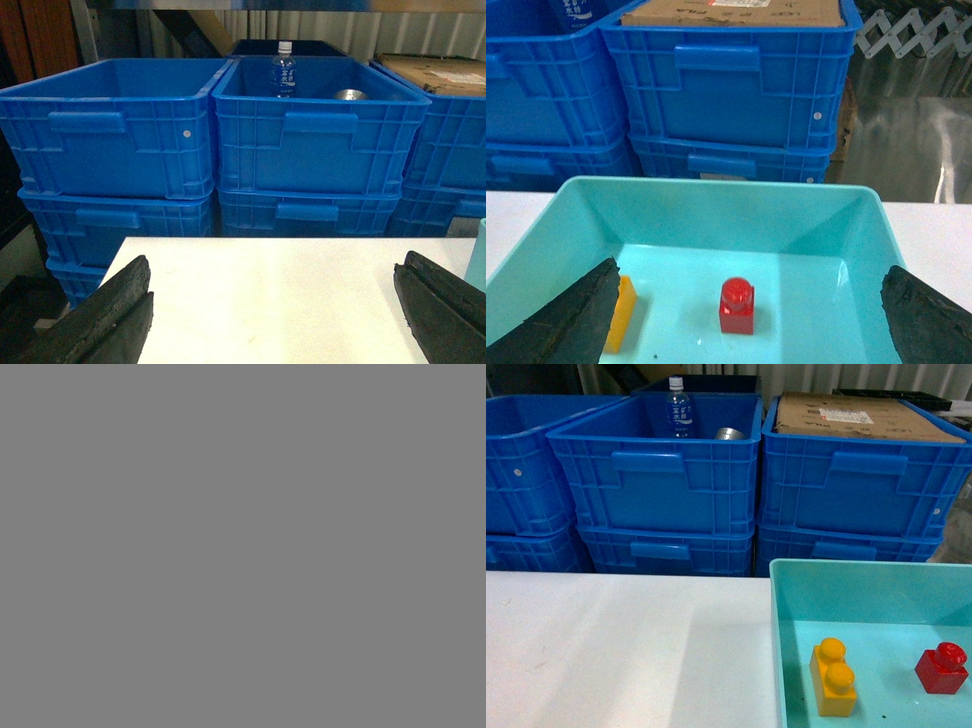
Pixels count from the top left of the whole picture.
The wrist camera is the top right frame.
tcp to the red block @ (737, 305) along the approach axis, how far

12 cm

